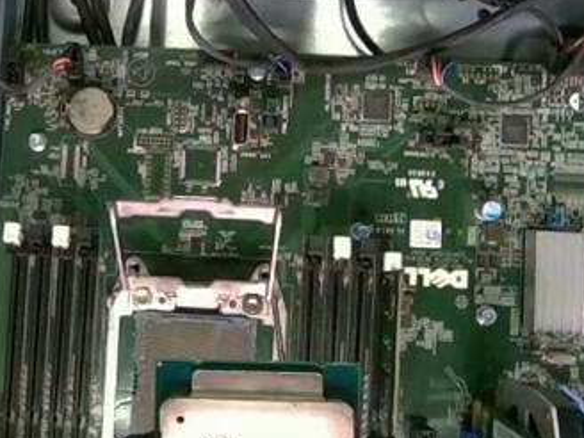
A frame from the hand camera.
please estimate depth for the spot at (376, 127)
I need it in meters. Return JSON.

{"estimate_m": 0.309}

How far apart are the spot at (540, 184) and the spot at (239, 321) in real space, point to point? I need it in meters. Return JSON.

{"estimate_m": 0.139}

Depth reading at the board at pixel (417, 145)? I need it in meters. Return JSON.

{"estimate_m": 0.310}

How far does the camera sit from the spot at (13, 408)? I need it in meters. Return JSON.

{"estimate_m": 0.292}

